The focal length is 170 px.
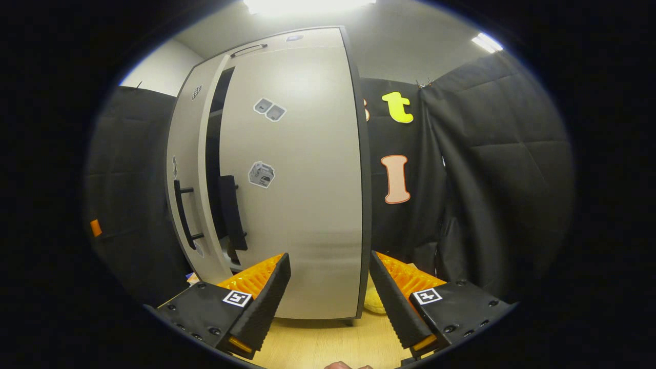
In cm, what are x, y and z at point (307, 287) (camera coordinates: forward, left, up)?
(29.4, 4.8, -24.9)

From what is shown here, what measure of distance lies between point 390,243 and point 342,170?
824 mm

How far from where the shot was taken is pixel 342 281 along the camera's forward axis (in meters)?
0.292

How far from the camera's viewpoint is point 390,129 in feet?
2.828

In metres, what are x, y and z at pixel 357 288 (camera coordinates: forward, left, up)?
(0.296, -0.065, -0.253)

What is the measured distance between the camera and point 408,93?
874 millimetres

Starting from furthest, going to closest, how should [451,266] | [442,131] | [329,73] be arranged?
[442,131] > [451,266] > [329,73]

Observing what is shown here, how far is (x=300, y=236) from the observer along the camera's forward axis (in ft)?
0.909

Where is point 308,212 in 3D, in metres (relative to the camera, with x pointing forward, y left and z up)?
(0.273, 0.035, -0.048)

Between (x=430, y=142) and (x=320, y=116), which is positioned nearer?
(x=320, y=116)

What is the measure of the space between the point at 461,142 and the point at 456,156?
9.6cm

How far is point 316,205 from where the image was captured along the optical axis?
272 mm

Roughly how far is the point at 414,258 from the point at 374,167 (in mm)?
707

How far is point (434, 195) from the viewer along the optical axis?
833 mm

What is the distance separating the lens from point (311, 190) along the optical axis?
0.881 feet

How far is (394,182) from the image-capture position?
0.870 metres

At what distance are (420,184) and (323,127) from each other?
85.3cm

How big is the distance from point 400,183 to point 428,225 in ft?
1.154

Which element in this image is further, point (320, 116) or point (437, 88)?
point (437, 88)

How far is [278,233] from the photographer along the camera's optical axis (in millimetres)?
275

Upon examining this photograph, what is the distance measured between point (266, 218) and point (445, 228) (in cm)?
97.2

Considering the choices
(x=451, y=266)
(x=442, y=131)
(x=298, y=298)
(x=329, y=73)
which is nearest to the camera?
(x=329, y=73)

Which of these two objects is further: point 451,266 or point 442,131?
point 442,131
